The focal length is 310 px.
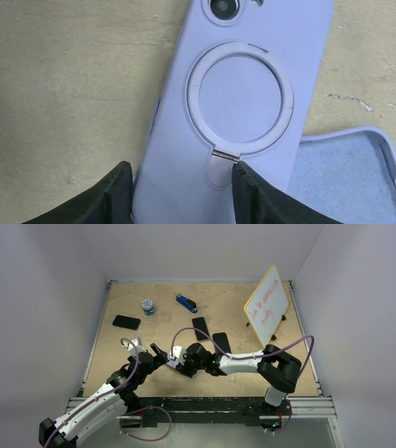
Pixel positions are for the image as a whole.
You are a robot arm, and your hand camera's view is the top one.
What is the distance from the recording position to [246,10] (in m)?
0.162

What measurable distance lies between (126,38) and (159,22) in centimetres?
2.1

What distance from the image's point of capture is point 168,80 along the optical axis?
151mm

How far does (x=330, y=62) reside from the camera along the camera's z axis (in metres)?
0.184

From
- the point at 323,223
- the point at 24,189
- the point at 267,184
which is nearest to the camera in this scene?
the point at 323,223

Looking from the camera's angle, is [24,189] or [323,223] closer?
[323,223]

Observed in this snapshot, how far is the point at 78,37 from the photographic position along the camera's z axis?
17.7 centimetres

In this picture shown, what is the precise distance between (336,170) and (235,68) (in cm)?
8.4

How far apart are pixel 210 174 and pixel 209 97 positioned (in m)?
0.037

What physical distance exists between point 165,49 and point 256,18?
5.2 cm

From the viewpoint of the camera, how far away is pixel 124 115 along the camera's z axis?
176mm

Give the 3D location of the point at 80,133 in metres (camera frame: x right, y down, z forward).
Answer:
(-0.067, 0.012, 0.174)

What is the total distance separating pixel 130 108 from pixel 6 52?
0.077 meters

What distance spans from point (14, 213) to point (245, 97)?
14.4cm

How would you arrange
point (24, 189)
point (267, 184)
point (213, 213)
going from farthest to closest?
point (24, 189) > point (213, 213) > point (267, 184)

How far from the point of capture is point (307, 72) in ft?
0.527

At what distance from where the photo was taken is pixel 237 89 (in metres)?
0.154

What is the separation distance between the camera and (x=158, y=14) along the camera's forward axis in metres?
0.180

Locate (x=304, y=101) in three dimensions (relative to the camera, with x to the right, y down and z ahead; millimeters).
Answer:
(53, -5, 158)

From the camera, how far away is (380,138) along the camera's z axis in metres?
0.179

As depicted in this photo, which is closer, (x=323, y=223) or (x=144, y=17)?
(x=323, y=223)

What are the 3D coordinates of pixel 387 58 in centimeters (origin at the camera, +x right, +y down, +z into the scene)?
(11.0, -3.1, 18.6)

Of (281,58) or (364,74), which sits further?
(364,74)
